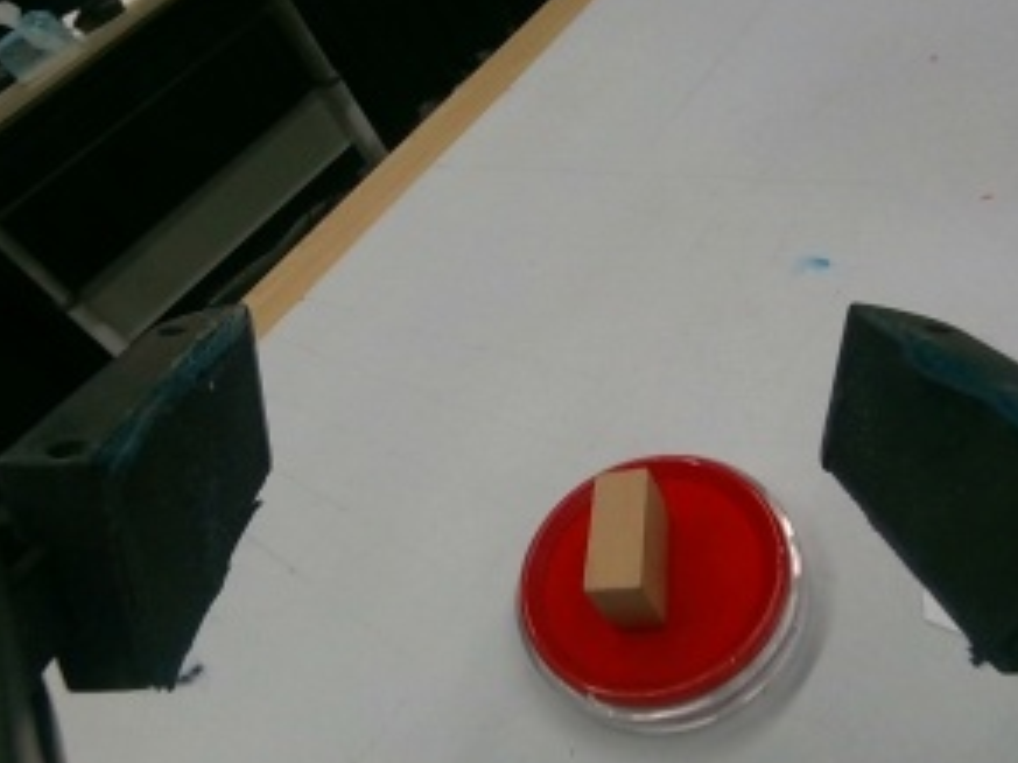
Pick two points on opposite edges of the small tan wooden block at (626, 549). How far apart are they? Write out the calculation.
Real span ≈ 4.0 cm
Edges: (626, 470), (626, 628)
Span in pixels = 628 - 470 = 158 px
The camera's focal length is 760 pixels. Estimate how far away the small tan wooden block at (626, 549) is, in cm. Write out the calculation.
Depth = focal length * real span / span in pixels = 760 * 4.0 / 158 = 19.2 cm
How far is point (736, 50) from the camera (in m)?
0.403
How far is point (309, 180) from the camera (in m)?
1.785
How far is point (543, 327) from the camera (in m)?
0.319
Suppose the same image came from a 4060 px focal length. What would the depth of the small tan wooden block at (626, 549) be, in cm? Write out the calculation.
Depth = focal length * real span / span in pixels = 4060 * 4.0 / 158 = 102.8 cm
